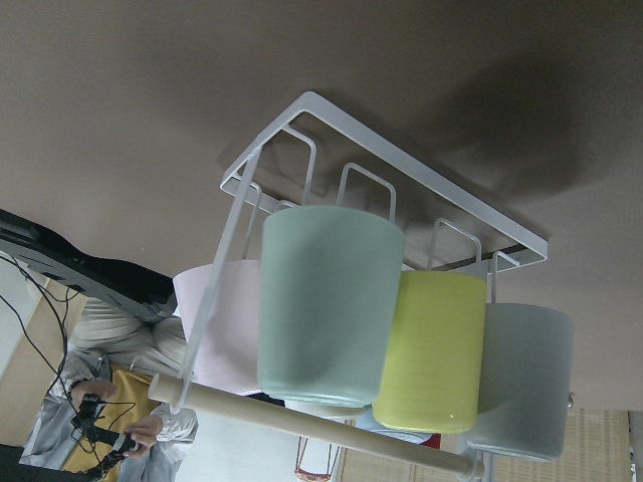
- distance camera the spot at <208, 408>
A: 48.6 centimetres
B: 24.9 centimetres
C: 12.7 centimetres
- B
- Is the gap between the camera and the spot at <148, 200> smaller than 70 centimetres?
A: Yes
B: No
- A
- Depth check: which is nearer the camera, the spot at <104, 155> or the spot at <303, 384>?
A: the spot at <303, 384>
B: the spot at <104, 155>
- A
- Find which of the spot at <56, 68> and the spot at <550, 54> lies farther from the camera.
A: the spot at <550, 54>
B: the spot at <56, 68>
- B
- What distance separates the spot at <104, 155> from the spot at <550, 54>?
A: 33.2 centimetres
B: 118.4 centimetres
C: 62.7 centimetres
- A
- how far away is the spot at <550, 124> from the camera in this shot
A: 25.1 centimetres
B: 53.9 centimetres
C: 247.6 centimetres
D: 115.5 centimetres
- A
